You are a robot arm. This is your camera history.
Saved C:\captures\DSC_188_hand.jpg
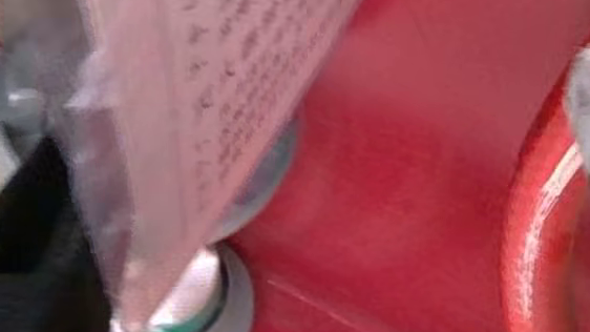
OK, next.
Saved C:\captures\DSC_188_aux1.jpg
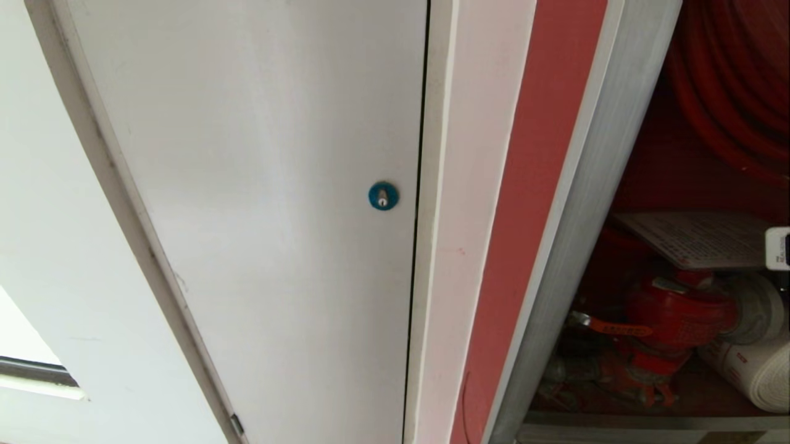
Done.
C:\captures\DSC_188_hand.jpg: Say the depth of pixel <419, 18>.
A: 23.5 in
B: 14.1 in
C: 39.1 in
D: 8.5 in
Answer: D: 8.5 in
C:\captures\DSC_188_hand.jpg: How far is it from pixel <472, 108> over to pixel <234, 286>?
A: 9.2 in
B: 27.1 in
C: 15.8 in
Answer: A: 9.2 in
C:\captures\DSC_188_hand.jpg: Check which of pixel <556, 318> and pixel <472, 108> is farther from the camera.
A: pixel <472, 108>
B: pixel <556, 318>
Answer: A: pixel <472, 108>
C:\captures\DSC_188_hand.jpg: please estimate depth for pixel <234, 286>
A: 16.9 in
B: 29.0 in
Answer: A: 16.9 in
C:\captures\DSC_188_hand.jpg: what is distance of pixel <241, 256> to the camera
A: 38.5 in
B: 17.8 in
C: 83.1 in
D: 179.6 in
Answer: B: 17.8 in
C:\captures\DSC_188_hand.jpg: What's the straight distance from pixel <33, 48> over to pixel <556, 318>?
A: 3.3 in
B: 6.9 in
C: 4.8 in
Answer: B: 6.9 in
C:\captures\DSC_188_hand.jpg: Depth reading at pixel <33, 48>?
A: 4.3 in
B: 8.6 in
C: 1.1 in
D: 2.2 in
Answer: B: 8.6 in
